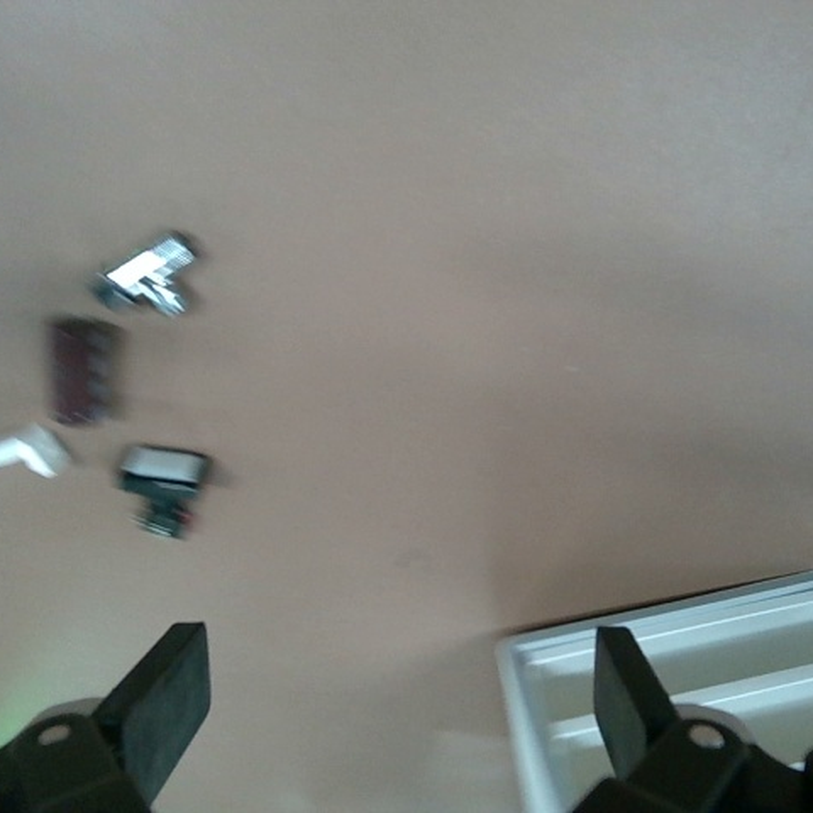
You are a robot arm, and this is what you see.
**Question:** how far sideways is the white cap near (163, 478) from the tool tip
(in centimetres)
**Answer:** 16 cm to the left

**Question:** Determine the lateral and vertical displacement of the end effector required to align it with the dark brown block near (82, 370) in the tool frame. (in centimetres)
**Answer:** 20 cm to the left; 7 cm up

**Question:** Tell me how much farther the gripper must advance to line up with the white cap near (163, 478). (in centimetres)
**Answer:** 25 cm

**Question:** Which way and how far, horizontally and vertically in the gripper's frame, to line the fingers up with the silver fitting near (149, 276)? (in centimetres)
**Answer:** 16 cm to the left; 12 cm up

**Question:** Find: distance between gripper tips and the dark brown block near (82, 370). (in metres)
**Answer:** 0.31 m

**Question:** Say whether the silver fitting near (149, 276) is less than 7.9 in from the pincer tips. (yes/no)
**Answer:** no

